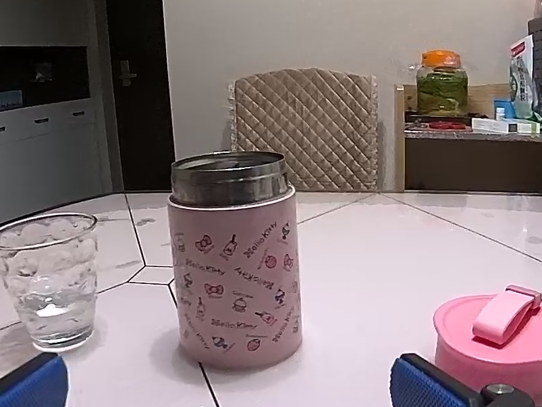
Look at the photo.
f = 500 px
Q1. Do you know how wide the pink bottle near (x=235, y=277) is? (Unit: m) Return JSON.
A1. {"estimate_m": 0.081}

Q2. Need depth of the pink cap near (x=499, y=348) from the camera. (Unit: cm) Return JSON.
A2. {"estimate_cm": 25.2}

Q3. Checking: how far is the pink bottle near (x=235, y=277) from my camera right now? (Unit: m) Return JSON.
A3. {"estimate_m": 0.304}

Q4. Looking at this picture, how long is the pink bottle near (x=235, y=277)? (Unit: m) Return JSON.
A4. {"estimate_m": 0.154}

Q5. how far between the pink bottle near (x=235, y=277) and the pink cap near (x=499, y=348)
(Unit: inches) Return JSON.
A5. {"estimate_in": 6.5}

